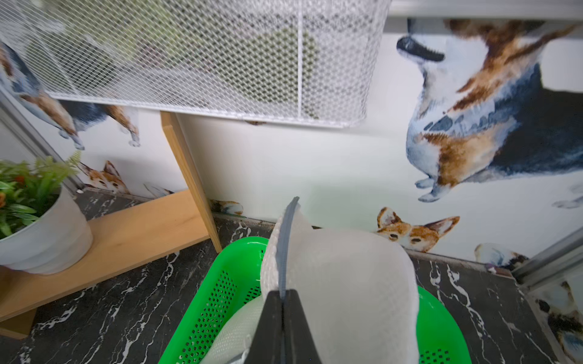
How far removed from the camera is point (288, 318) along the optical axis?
0.071 metres

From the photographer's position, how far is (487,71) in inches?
10.04

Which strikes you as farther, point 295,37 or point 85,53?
point 85,53

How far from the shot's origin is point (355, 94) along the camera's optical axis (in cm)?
19.5

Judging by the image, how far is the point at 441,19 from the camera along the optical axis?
0.234 meters

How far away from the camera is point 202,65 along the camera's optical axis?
0.198m

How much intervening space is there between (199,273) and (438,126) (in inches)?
19.94

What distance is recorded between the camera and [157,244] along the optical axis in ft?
1.315

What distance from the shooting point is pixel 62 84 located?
233 millimetres

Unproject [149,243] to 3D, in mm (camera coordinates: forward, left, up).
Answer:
(401, 263, -108)

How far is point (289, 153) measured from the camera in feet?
1.323

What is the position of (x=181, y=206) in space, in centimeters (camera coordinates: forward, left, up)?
(46.2, 22.9, -4.7)

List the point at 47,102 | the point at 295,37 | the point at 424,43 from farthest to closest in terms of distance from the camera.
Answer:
the point at 47,102, the point at 424,43, the point at 295,37

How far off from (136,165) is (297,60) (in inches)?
20.60

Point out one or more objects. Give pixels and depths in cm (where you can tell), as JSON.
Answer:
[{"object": "basket", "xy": [217, 293], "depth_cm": 34.9}, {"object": "laundry bag", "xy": [347, 277]}]

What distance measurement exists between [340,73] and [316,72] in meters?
0.021

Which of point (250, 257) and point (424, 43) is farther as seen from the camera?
point (250, 257)

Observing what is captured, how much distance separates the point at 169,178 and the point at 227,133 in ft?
0.796
